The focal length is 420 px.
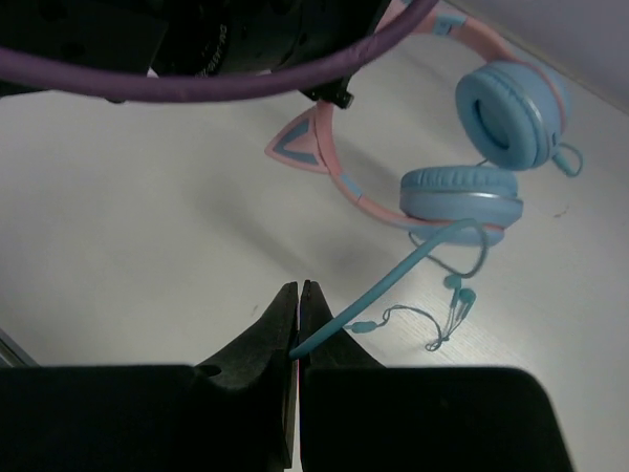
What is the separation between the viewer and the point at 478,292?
1.538ft

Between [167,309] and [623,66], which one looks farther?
[623,66]

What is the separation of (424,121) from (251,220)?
0.843 ft

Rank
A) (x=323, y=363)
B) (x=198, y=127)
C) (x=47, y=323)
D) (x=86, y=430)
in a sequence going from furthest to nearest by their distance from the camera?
1. (x=198, y=127)
2. (x=47, y=323)
3. (x=323, y=363)
4. (x=86, y=430)

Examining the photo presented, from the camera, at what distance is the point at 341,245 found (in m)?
0.48

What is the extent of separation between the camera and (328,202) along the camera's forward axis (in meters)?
0.49

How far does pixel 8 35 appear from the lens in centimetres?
10.4

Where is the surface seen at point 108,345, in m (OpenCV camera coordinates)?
(-0.219, 0.116, 0.438)

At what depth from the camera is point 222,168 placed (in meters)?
0.50

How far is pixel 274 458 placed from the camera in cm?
6.5

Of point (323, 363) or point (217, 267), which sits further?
point (217, 267)

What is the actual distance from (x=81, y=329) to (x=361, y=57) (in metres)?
0.44

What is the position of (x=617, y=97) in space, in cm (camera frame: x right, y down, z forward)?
(41.6, -19.1, 56.0)

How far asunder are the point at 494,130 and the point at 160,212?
0.36 meters

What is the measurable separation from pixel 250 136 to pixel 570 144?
0.41m

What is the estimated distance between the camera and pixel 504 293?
1.540 feet

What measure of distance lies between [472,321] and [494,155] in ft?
0.68

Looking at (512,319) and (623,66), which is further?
(623,66)

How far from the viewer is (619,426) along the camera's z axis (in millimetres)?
431

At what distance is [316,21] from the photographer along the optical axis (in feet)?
0.62

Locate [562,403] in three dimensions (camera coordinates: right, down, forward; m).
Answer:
(0.265, 0.178, 0.436)

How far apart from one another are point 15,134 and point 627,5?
0.74 meters

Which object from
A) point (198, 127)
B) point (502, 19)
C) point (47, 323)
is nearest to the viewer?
point (47, 323)
